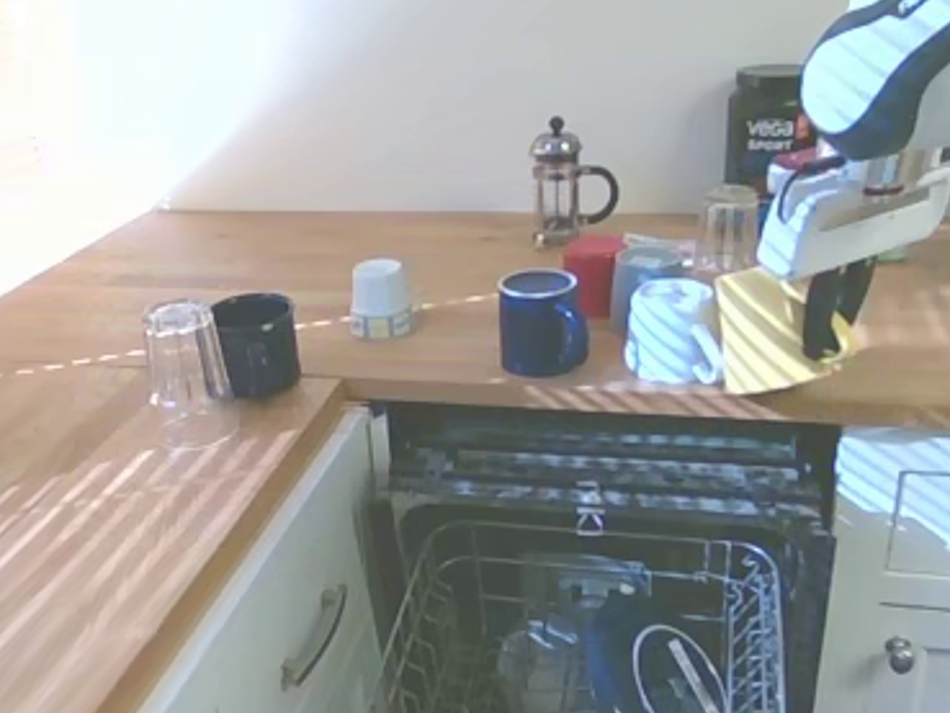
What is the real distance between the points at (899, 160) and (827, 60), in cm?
15.9
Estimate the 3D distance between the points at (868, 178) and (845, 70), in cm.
16.4
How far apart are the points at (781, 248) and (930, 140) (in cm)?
15.3
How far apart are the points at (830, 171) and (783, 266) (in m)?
0.084
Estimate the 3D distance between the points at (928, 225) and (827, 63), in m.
0.287
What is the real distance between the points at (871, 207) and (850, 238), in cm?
3.1
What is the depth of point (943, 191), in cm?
88.0
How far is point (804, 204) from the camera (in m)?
0.800
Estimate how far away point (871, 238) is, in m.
0.861
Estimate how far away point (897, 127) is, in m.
0.667
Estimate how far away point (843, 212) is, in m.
0.830
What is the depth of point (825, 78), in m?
0.686
